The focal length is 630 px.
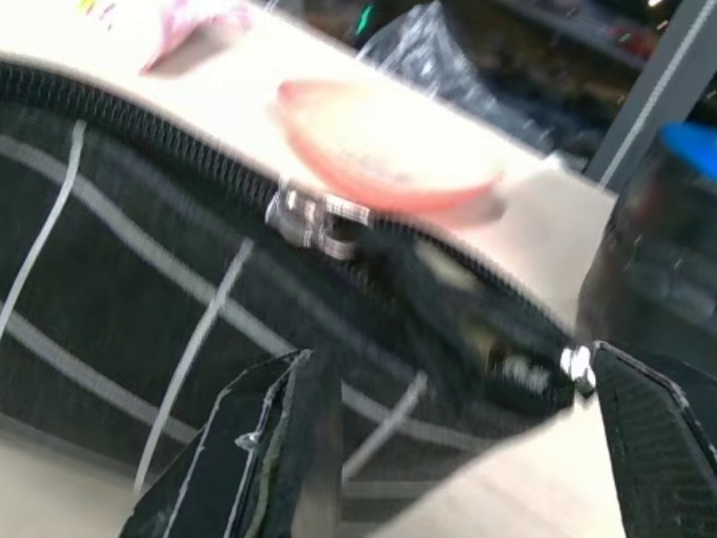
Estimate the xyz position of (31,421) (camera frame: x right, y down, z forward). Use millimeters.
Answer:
(-80, 38, 158)

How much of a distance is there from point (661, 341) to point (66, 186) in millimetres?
265

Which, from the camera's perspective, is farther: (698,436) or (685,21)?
(685,21)

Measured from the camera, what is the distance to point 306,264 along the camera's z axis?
0.123 meters

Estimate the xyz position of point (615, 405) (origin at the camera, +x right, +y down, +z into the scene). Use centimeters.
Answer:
(3.8, 2.0, 9.0)

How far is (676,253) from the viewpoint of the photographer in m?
0.282

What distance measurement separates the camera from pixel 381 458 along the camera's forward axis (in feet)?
0.437

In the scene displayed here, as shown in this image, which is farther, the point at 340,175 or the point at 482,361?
the point at 340,175

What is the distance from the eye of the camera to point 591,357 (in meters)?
0.109

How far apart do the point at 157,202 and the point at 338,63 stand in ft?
1.640

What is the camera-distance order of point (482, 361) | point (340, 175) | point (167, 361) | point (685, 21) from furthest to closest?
point (685, 21), point (340, 175), point (167, 361), point (482, 361)

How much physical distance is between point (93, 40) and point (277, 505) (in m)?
0.434

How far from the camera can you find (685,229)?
278mm

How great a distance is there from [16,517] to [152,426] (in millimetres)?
64

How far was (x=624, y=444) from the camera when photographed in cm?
8.6

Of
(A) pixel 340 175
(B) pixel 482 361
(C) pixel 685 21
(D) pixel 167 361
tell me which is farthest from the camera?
(C) pixel 685 21

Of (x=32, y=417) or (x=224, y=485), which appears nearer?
(x=224, y=485)

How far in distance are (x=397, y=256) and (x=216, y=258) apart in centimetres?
3.7

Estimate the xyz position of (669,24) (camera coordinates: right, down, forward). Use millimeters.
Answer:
(390, -306, 781)

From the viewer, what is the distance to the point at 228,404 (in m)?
0.077

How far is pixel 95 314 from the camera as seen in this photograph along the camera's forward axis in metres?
0.137

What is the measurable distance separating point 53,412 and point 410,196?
26.9 centimetres

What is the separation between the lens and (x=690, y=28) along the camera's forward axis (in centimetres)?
75.8
